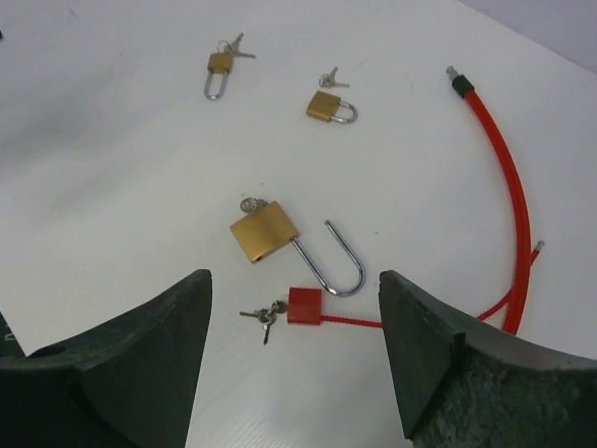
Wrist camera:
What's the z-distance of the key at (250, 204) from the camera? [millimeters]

424 millimeters

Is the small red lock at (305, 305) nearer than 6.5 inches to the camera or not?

no

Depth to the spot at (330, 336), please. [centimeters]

36.9 centimeters

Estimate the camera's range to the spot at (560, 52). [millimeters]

517 millimeters

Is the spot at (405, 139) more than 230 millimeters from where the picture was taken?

yes

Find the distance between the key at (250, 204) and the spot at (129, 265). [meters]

0.141 meters

